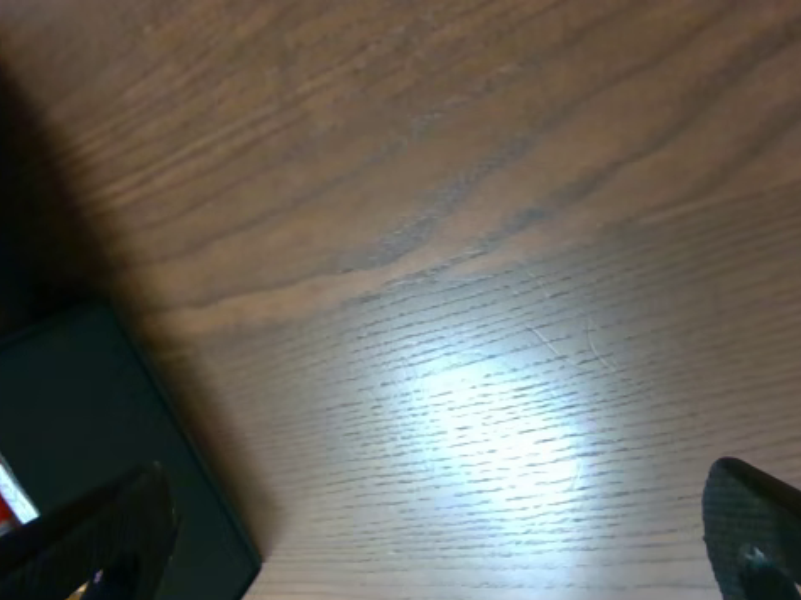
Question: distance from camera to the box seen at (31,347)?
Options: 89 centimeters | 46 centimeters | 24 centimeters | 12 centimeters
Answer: 24 centimeters

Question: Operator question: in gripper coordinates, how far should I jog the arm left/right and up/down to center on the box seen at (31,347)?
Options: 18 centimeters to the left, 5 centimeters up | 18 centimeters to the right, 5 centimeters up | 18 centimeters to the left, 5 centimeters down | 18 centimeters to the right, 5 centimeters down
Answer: 18 centimeters to the left, 5 centimeters down

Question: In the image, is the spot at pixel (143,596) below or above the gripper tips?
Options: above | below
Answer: below

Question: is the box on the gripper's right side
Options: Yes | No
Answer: No

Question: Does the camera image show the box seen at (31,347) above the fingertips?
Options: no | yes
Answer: yes

